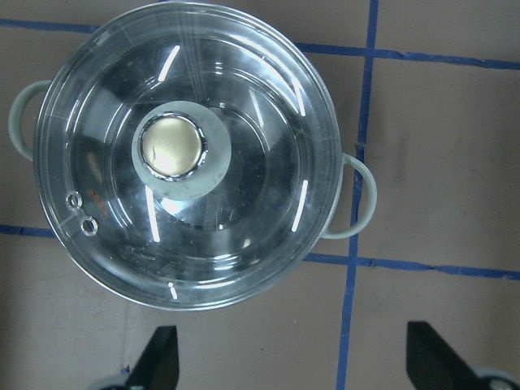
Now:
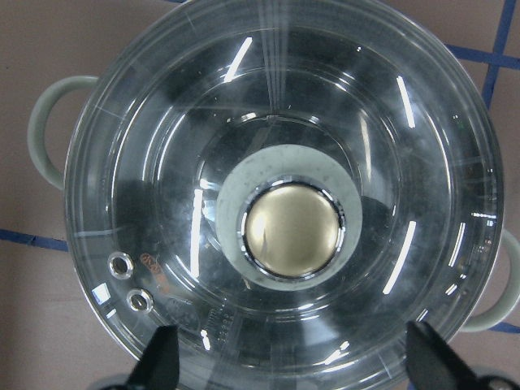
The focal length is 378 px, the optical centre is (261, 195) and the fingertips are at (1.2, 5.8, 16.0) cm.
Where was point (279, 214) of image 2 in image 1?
[162, 133]
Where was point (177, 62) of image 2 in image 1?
[114, 61]
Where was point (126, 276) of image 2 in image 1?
[78, 207]
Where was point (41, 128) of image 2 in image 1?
[18, 120]
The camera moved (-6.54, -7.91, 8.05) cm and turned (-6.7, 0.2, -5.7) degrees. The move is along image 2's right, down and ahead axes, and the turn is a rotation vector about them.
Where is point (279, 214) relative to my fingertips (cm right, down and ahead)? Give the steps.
Match in image 1: (162, 133)
Lens distortion: small
Without the rotation = (162, 133) rotated by (6.7, -0.2, 5.7) degrees = (167, 76)
Parallax in y = 76 - 214 = -138 px
Pixels from centre = 76 - 195 = -119 px
Depth = (focal length × move down - pixels from centre × move ahead) / parallax = (378 × (-7.91) - (-119) × 8.05) / (-138) = (-2989.98 - (-957.95)) / (-138) = -2032.03 / (-138) = 14.7 cm
Right of the camera = (x - centre x) × depth / focal length = (279 - 261) × 14.7 / 378 = 0.7 cm
Down from the camera = (y - centre y) × depth / focal length = (214 - 195) × 14.7 / 378 = 0.7 cm
From the fingertips = (right, down, depth) - fingertips = (0.7, 0.7, 14.7) - (1.2, 5.8, 16.0) = (-0.5, -5.1, -1.3) cm
If I closed now, would that point be between the fingertips? no
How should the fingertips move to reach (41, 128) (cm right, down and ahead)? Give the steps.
Match in image 1: (18, 120)
Lens distortion: small
Without the rotation = (18, 120) rotated by (6.7, -0.2, 5.7) degrees = (19, 47)
Parallax in y = 47 - 128 = -81 px
Pixels from centre = 47 - 195 = -148 px
Depth = (focal length × move down - pixels from centre × move ahead) / parallax = (378 × (-7.91) - (-148) × 8.05) / (-81) = (-2989.98 - (-1191.4)) / (-81) = -1798.58 / (-81) = 22.2 cm
Right of the camera = (x - centre x) × depth / focal length = (41 - 261) × 22.2 / 378 = -12.9 cm
Down from the camera = (y - centre y) × depth / focal length = (128 - 195) × 22.2 / 378 = -3.9 cm
From the fingertips = (right, down, depth) - fingertips = (-12.9, -3.9, 22.2) - (1.2, 5.8, 16.0) = (-14.1, -9.7, 6.2) cm
If I closed now, would that point be between the fingertips? no
